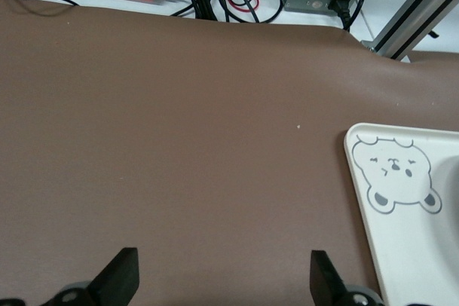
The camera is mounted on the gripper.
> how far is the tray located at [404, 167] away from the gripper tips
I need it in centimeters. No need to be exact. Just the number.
29
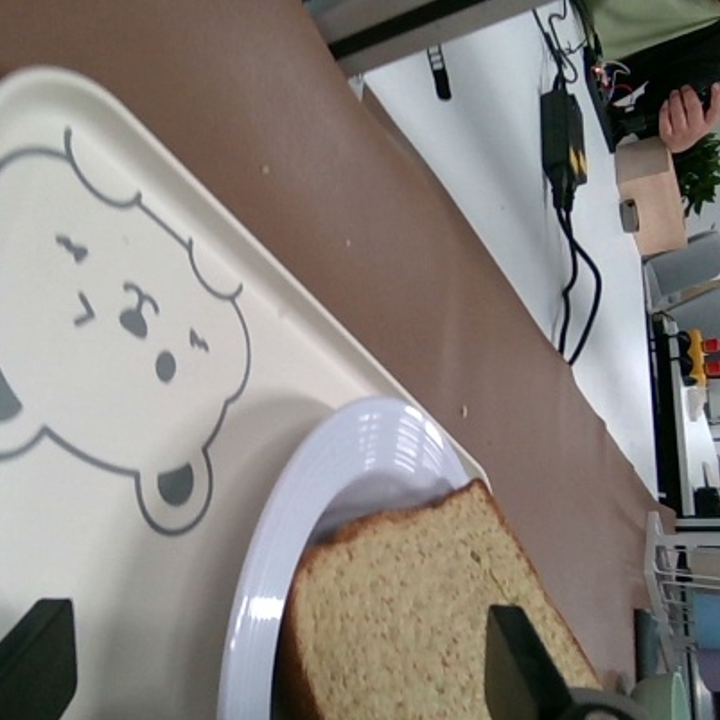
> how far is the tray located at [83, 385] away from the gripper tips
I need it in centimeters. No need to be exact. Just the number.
9
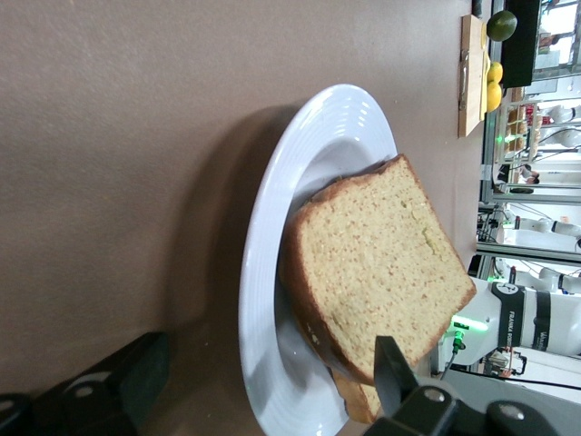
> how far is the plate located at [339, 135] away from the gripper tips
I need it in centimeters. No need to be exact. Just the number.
13
